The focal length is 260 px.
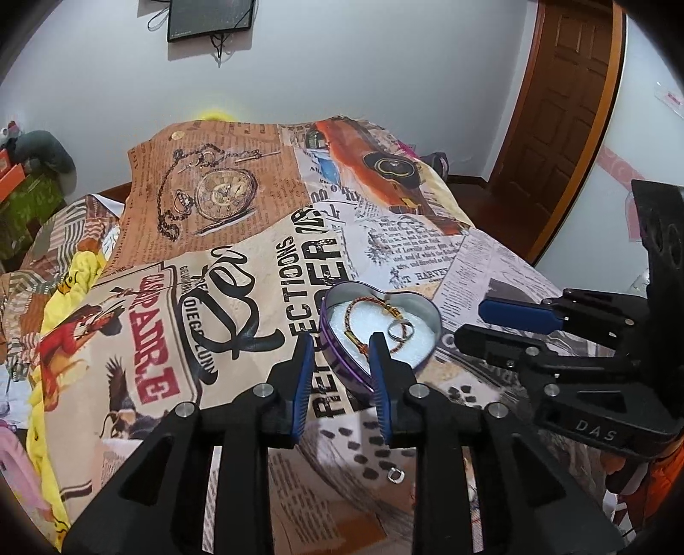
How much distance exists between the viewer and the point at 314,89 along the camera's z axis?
1116 mm

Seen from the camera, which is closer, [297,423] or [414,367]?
[297,423]

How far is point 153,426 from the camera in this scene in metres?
0.136

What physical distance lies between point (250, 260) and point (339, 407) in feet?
0.669

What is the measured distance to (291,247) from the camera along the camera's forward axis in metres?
0.286

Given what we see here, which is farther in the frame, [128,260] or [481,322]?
[128,260]

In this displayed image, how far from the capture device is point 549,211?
140.4cm

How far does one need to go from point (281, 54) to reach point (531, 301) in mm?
1383

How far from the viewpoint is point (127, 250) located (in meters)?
0.369

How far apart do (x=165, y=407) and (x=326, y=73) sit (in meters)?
1.467

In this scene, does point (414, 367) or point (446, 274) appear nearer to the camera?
point (414, 367)

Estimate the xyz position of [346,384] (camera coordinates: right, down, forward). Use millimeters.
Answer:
(2, 82, 188)

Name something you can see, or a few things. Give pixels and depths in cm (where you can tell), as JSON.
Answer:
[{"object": "wooden door", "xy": [569, 107]}, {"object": "yellow plush", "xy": [56, 307]}, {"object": "red braided bracelet", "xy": [354, 310]}, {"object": "silver ring", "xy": [399, 331]}, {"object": "purple heart-shaped tin", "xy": [337, 363]}, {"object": "newspaper-print cover", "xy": [240, 213], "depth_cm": 44.2}]

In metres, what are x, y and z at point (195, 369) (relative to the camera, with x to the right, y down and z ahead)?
(-0.128, 0.081, 0.191)

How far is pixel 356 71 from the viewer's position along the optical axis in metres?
1.100

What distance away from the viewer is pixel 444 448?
0.171ft

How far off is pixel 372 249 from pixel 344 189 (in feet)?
0.694

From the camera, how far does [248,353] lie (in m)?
0.194
